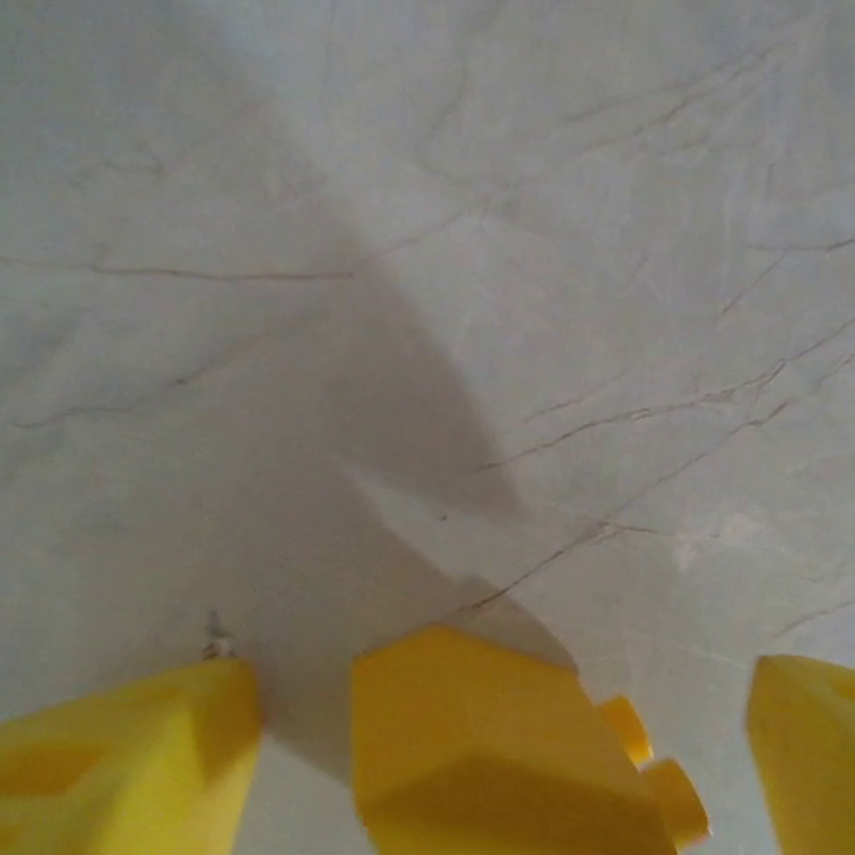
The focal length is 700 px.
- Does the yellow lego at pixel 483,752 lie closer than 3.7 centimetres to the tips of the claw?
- yes
